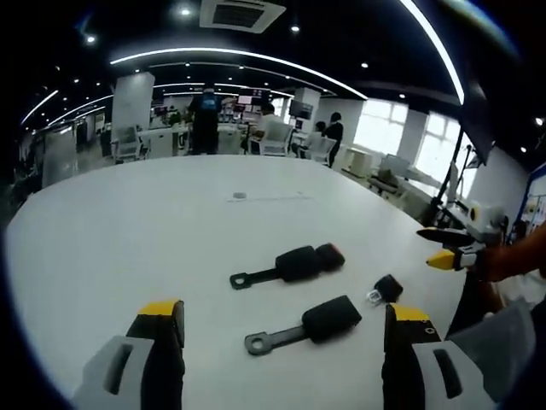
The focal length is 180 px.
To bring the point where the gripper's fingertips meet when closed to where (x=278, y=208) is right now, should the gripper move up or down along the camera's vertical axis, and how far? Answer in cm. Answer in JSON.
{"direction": "up", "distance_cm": 9.3}

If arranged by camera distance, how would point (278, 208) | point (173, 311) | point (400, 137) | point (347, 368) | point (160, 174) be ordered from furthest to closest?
1. point (400, 137)
2. point (160, 174)
3. point (278, 208)
4. point (347, 368)
5. point (173, 311)

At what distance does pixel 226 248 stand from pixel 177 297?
0.136m

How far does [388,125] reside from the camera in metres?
3.916

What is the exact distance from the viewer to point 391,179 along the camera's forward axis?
2.552 meters

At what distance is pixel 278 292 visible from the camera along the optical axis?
267mm

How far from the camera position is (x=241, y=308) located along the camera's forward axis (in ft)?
0.753

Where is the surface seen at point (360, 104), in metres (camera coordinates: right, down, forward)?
(2.506, -3.685, 4.475)

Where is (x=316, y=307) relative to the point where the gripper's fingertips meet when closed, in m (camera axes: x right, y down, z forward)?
(0.046, 0.058, 0.111)

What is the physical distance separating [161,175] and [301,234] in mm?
568

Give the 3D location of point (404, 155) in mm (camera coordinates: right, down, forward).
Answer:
(3221, -1707, 3711)

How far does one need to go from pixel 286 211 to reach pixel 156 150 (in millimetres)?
2859

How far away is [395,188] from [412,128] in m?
2.750

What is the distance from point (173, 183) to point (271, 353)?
0.575 metres

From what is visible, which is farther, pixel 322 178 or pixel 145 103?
pixel 145 103

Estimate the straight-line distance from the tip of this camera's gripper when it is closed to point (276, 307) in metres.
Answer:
0.143

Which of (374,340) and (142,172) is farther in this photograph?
(142,172)

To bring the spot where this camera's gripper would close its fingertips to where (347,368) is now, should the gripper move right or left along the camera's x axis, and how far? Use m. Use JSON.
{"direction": "right", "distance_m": 0.083}

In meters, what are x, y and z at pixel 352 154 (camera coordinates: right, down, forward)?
(1.586, -1.487, 3.607)

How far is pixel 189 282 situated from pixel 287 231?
24.1 cm

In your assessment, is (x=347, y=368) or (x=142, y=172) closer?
(x=347, y=368)

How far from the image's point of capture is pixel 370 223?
54.1cm

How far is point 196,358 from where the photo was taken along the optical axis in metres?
0.151

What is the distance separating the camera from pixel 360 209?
623 millimetres

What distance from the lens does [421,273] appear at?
1.162ft

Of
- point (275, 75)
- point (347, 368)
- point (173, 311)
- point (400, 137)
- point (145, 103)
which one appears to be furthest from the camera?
point (275, 75)

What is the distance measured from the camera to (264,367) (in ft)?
0.531
